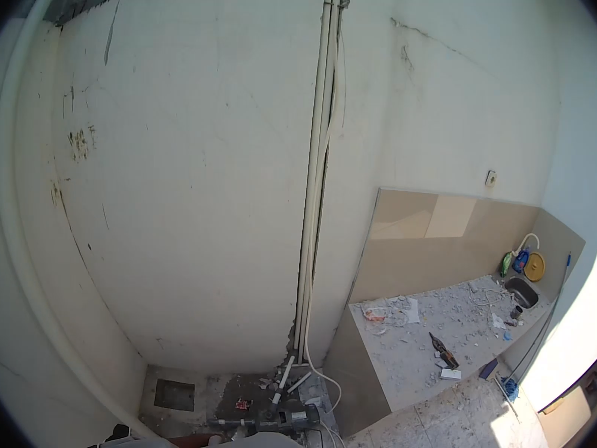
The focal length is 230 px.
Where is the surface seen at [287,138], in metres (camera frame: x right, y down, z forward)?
(-0.035, -0.263, 0.674)

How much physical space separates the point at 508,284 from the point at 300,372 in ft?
5.503

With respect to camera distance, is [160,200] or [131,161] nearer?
[131,161]

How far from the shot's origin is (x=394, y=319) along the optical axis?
951 mm

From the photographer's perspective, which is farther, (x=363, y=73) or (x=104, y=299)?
(x=104, y=299)

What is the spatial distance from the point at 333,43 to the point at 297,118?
27.9 cm

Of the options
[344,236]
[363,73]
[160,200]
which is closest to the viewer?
[363,73]

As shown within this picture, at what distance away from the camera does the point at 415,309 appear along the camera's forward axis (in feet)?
3.294

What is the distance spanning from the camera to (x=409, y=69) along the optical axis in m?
0.588

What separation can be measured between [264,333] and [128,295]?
75.8cm

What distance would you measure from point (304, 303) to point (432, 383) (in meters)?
0.704

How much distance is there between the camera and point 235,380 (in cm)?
129.7

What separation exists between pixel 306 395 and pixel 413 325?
0.880 m

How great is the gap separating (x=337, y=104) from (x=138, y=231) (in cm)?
86.5

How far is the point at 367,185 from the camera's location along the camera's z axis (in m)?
0.768

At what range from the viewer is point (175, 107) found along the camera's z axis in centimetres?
56.2

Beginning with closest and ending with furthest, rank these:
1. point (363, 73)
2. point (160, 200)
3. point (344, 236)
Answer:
point (363, 73) → point (160, 200) → point (344, 236)

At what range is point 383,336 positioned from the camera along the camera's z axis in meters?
0.872

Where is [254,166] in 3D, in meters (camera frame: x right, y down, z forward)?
(-0.141, -0.182, 0.705)

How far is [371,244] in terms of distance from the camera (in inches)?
57.38

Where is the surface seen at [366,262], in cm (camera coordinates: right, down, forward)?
(43.3, 24.9, 141.3)

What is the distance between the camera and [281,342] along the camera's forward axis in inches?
46.50
